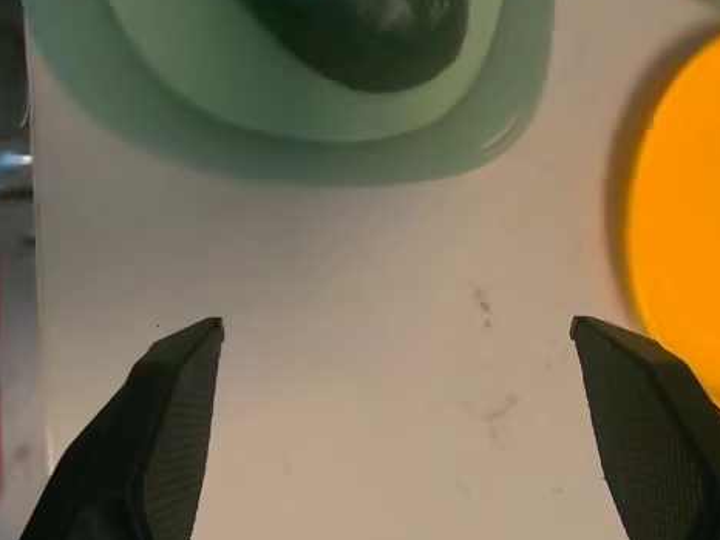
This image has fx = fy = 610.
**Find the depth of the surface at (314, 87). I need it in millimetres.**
roughly 241 millimetres

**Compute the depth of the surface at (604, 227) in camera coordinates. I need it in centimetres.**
roughly 29.0 centimetres

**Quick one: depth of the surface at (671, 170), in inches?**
roughly 11.5 inches

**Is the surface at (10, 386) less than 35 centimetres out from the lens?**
nope

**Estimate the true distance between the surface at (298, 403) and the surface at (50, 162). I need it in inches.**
roughly 5.0 inches

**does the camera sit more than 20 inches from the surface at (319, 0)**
nope

